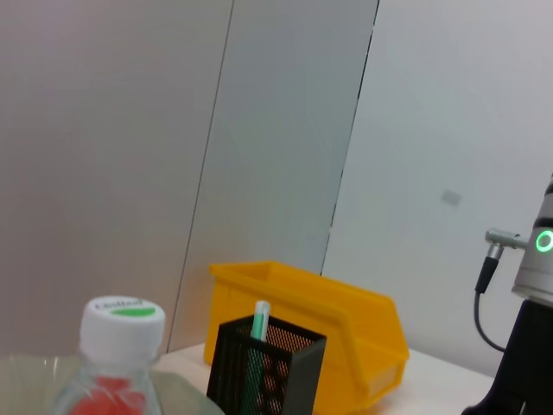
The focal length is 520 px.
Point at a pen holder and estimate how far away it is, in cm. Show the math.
Position in the image: (263, 372)
Endpoints: (213, 358), (318, 378)
Size in the image = √((318 − 213)² + (378 − 358)²) = 107 px
True size ≈ 9.5 cm
Depth = focal length × true size / size in the image = 520 × 9.5 / 107 = 46.2 cm
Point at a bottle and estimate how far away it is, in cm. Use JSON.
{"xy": [116, 363], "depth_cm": 20.2}
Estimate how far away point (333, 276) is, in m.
0.994
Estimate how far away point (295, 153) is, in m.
0.823
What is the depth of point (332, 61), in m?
0.869
